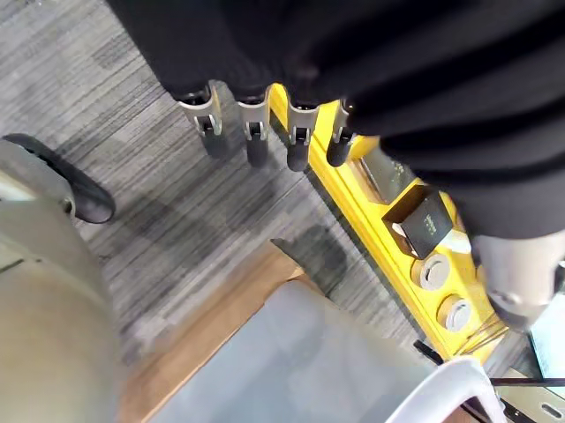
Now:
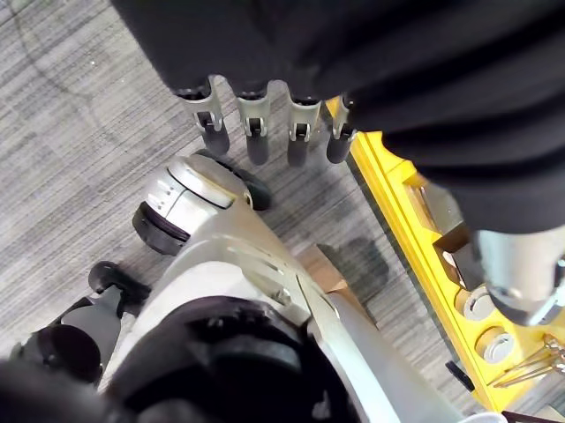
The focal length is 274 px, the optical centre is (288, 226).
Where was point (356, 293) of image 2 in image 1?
[318, 282]
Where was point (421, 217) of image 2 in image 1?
[365, 190]
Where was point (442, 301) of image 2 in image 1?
[399, 276]
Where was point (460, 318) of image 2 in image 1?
[418, 290]
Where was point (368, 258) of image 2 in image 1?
[325, 247]
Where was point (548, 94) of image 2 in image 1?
on the gripper
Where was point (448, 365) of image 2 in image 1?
[416, 344]
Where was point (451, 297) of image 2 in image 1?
[407, 271]
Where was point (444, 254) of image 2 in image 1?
[393, 226]
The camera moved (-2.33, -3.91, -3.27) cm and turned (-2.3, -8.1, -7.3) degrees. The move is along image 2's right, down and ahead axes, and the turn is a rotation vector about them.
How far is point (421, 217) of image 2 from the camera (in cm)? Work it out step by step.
In image 1: (365, 190)
Lens distortion: small
With the camera's turn undone = (365, 190) rotated by (2.3, 8.1, 7.3) degrees = (414, 190)
Shift in y = 190 - 217 = -27 px
Pixels from centre = 190 - 226 = -36 px
Depth = (focal length * move down - pixels from centre * move ahead) / shift = (274 * (-3.91) - (-36) * (-3.27)) / (-27) = (-1071.34 - 117.72) / (-27) = -1189.06 / (-27) = 44.0 cm
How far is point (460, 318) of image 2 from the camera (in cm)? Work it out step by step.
In image 1: (418, 290)
Lens distortion: small
With the camera's turn undone = (418, 290) rotated by (2.3, 8.1, 7.3) degrees = (458, 303)
Shift in y = 303 - 318 = -15 px
Pixels from centre = 303 - 226 = 77 px
Depth = (focal length * move down - pixels from centre * move ahead) / shift = (274 * (-3.91) - 77 * (-3.27)) / (-15) = (-1071.34 - (-251.79)) / (-15) = -819.55 / (-15) = 54.6 cm
